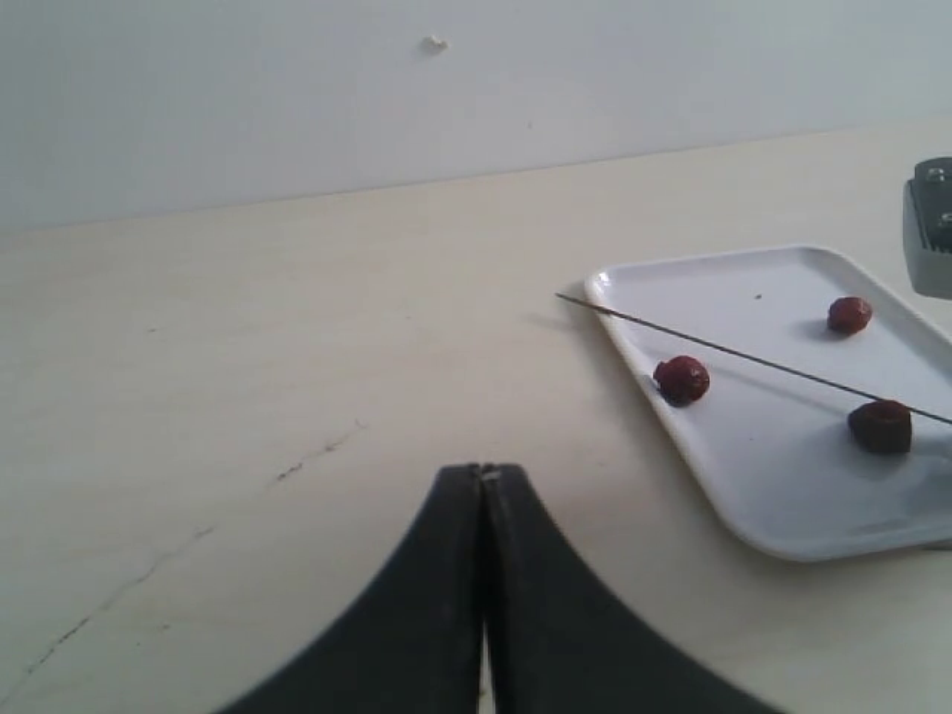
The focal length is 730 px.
(1) If the gripper must avoid moving toward the skewer at pixel (716, 347), should it shift right or left in the camera image?
Solution: left
(2) Were the photo reflected across its vertical midline, where would the tray at pixel (772, 506) end up, left or right?
Solution: left
(3) If I poke the tray at pixel (772, 506) on its right side, will it slide toward the centre of the photo?
Solution: yes
